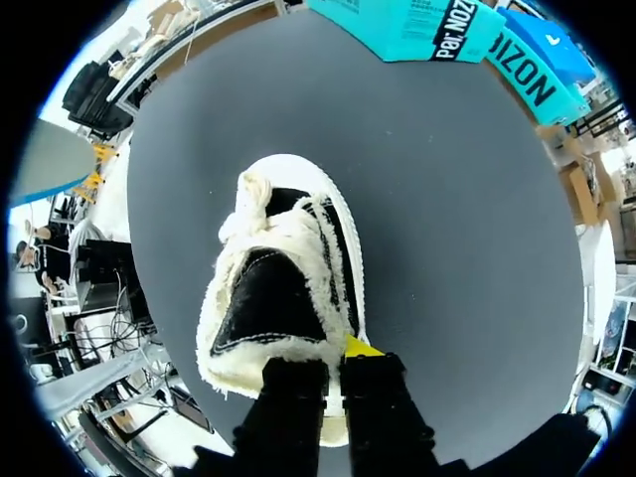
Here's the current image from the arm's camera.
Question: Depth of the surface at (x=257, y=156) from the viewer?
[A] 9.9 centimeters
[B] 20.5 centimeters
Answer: B

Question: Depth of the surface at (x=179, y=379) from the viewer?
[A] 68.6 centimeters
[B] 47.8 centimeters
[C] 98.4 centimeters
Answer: A

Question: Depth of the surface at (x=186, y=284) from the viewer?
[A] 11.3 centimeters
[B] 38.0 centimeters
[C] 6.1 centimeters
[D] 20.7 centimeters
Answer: D

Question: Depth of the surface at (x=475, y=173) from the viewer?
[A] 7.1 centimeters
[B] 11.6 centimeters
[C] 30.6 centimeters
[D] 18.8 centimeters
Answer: D

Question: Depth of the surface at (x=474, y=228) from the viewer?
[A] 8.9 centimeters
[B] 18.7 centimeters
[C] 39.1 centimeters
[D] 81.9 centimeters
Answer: B

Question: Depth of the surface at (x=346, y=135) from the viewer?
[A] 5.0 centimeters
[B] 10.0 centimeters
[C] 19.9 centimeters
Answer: C

